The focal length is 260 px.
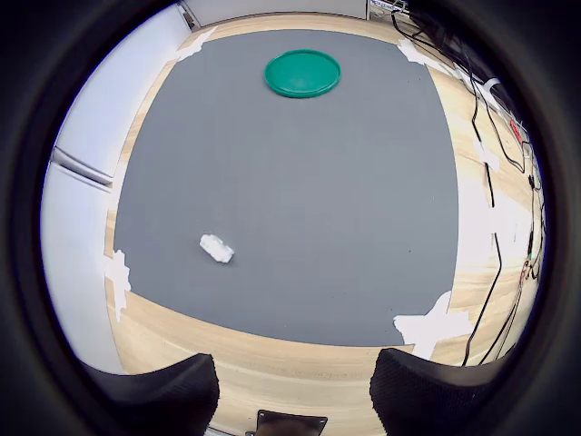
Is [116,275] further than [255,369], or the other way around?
[116,275]

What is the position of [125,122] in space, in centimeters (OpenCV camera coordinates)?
(-24.3, -15.0, 24.5)

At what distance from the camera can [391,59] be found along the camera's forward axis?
23.0cm

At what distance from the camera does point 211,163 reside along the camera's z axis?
0.235 m

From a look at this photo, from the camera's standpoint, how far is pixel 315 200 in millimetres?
219

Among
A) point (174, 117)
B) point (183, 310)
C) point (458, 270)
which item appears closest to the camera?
point (458, 270)

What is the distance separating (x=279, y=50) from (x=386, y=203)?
232 millimetres

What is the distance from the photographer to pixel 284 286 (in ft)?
0.700

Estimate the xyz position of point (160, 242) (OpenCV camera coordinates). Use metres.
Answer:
(-0.138, 0.018, 0.232)

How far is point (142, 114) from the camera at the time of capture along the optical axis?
10.33 inches

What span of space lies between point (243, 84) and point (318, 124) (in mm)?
104

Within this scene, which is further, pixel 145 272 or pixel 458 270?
pixel 145 272

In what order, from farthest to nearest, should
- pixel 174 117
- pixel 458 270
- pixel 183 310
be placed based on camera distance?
pixel 174 117
pixel 183 310
pixel 458 270

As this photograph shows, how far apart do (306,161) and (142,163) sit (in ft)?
0.654

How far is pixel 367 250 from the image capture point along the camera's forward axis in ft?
0.685

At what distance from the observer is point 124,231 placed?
24.1 cm

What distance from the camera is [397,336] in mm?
196

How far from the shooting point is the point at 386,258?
206 millimetres

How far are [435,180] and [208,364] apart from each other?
0.236 m

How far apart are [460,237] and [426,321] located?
89 mm

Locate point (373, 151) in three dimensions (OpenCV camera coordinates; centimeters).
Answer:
(7.4, -6.8, 21.8)

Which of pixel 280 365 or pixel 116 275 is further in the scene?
pixel 116 275

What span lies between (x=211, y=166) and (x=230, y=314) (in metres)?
0.141
